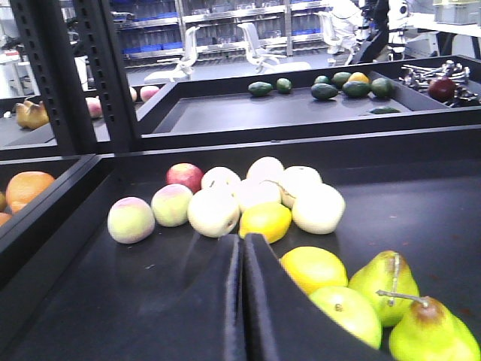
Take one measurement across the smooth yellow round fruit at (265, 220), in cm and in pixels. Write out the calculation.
Real span ≈ 7.7 cm
Opposite edges: (241, 216), (288, 225)
Span in pixels = √((288 − 241)² + (225 − 216)²) = 48 px
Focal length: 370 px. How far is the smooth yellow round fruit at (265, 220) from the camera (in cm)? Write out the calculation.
Distance = focal length × real span / span in pixels = 370 × 7.7 / 48 = 59.4 cm
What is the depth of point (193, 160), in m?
0.842
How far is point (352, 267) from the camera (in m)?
0.527
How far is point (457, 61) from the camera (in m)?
1.478
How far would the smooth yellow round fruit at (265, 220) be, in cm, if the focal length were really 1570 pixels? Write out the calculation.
Distance = focal length × real span / span in pixels = 1570 × 7.7 / 48 = 251.9 cm
